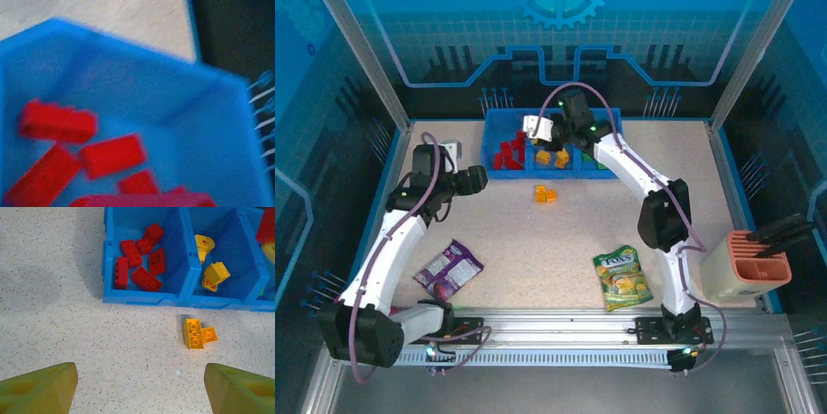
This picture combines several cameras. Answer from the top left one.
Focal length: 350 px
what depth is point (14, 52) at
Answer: 26.9 cm
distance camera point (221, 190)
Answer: 33.5 cm
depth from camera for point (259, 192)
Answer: 30.0 cm
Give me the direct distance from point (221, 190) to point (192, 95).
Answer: 10.1 cm
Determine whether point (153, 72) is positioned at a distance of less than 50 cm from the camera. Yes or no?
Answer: yes
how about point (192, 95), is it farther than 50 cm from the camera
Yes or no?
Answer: no
